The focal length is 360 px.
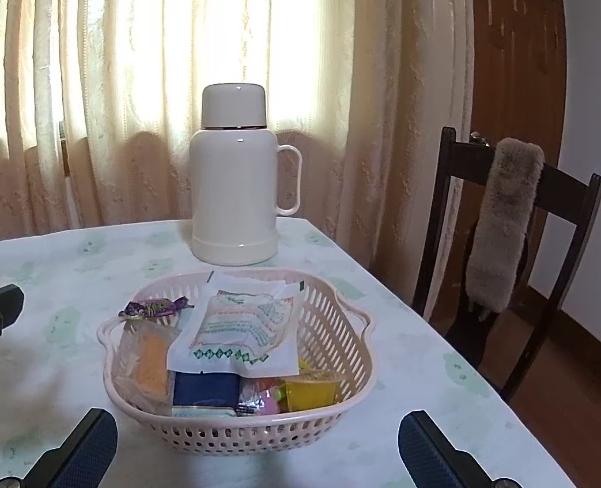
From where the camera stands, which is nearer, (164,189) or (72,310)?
(72,310)

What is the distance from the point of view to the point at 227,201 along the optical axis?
0.451m

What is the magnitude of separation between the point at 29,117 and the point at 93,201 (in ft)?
1.077

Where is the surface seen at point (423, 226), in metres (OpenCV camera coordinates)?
(0.439, -0.073, 1.218)

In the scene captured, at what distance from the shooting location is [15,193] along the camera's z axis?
0.744 metres

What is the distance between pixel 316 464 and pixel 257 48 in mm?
983

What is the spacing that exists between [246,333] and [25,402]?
0.205 metres

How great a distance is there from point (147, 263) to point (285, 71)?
0.752 meters

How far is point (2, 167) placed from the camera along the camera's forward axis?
2.488 feet

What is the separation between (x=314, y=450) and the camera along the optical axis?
0.694 feet

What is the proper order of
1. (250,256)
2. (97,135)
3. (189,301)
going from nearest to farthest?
(189,301), (250,256), (97,135)

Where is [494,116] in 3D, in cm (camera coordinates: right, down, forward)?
(90.4, -62.7, 140.1)

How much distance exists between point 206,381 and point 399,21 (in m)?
1.274

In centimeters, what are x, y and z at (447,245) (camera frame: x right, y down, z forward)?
(59.5, -1.2, 135.7)

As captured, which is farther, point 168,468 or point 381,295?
point 381,295

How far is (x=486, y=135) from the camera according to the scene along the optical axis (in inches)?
55.71

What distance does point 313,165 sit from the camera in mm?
1123

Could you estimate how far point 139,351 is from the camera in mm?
205

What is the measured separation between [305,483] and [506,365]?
1665 millimetres

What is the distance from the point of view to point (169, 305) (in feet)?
0.842

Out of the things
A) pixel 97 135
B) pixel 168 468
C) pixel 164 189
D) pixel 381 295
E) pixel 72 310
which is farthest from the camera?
pixel 164 189

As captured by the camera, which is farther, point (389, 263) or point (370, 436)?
point (389, 263)

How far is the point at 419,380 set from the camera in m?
0.288
